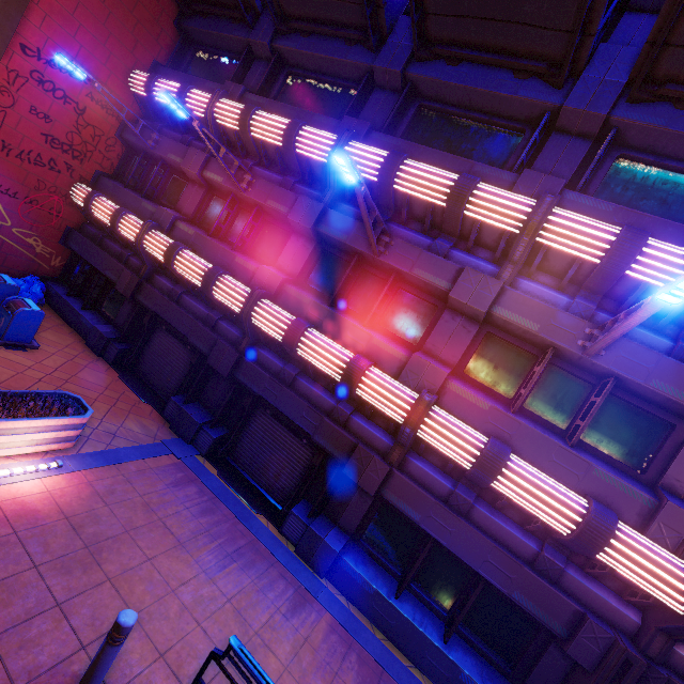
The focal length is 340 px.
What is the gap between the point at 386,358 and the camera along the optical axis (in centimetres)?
809

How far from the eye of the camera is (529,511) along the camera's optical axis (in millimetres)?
6477

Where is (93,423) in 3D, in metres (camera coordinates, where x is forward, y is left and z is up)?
(8.38, 6.09, -2.00)

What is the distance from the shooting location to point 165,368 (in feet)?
37.2

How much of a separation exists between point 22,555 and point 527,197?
35.7ft

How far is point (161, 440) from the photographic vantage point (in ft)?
30.1

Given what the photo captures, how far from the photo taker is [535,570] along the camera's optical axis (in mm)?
6582

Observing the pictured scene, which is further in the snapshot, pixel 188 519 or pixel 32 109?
pixel 32 109

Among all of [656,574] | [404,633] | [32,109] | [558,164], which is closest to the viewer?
[656,574]

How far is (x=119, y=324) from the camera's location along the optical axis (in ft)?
40.1

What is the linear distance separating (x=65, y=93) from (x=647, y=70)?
16177 mm

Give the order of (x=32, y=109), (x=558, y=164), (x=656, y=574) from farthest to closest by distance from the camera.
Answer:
(x=32, y=109)
(x=558, y=164)
(x=656, y=574)

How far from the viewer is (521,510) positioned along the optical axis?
6.91 m

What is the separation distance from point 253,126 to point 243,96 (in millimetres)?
2017

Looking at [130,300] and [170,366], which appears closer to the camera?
[170,366]

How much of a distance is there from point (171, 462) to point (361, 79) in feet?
39.0

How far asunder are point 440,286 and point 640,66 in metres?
5.60

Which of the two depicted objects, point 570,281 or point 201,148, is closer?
point 570,281

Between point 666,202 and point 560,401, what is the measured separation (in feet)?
15.4

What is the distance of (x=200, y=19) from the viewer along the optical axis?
12500mm

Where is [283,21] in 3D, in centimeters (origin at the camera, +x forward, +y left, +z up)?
(1070, 182, 1002)

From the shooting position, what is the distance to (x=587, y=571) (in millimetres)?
6387

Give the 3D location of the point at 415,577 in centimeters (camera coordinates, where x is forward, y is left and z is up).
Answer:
(780, -167, -538)
